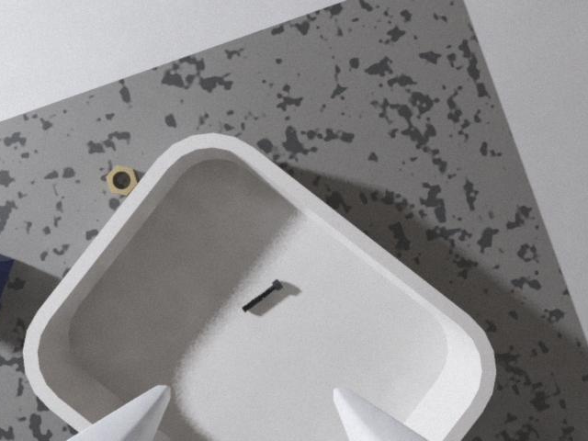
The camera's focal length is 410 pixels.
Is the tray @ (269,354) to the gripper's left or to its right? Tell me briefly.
My answer: right.
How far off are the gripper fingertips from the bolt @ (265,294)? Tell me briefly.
About 3.0 in.
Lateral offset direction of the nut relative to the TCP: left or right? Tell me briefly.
Looks like left.
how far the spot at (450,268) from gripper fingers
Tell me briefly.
5.8 in, roughly.
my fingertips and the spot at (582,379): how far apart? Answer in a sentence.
Distance is 8.3 in.
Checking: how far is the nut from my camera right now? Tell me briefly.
Estimated at 9.4 in.
